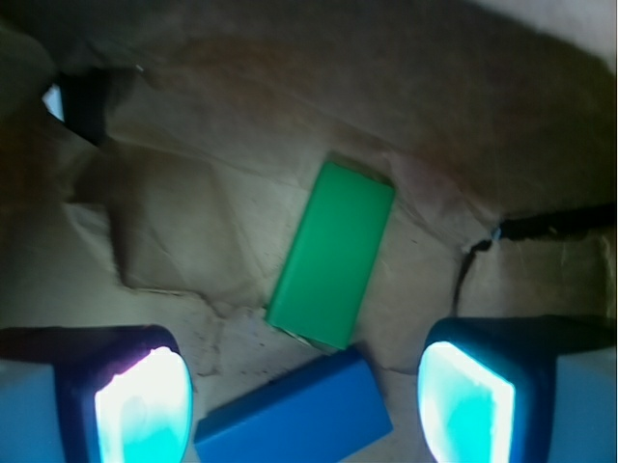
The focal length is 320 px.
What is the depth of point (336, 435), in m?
0.107
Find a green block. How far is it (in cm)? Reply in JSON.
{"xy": [332, 256], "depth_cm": 11.6}
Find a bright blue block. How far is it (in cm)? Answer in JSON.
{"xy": [294, 415], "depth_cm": 10.6}
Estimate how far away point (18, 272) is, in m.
0.117
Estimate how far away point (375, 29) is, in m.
0.076
